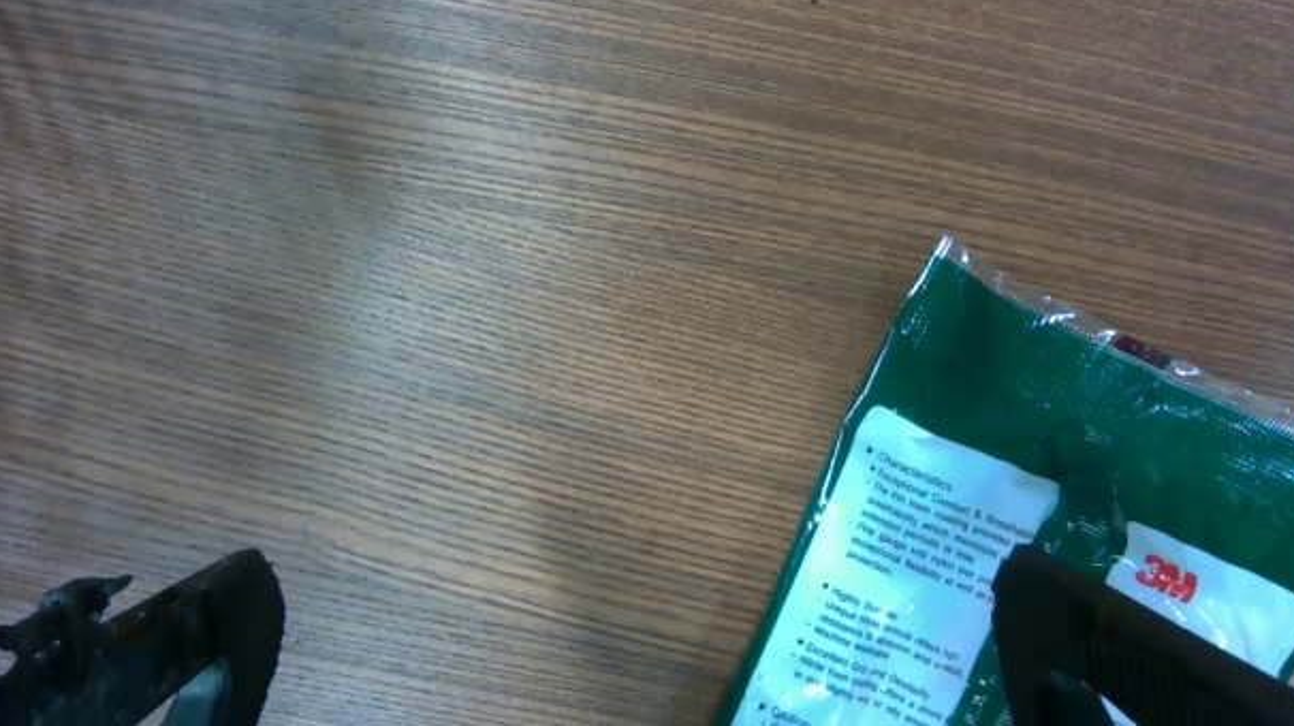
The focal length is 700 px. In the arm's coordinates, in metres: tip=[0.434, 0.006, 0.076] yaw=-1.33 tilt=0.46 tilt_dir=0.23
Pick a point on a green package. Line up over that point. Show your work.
Green package: at (1036, 434)
Where the gripper would land: (635, 473)
Error right in the picture ≈ 0.102 m
Error up in the picture ≈ 0.012 m
Picture right, in the arm's axes = (cos(yaw), sin(yaw)) = (cos(-1.33), sin(-1.33)) = (0.238, -0.971)
Picture up, in the arm's axes = (-sin(yaw), cos(yaw)) = (0.971, 0.238)
Move = error right * picture right + error up * picture up = 0.102 * (0.238, -0.971) + 0.012 * (0.971, 0.238) = (0.036, -0.096) m
New position = tip + move = (0.434, 0.006) + (0.036, -0.096) = (0.470, -0.090) m
Distance to move = sqrt(0.036^2 + (-0.096)^2) = 0.103 m
Already lined up (within 0.02 m)? 0.103 >= 0.02, so no
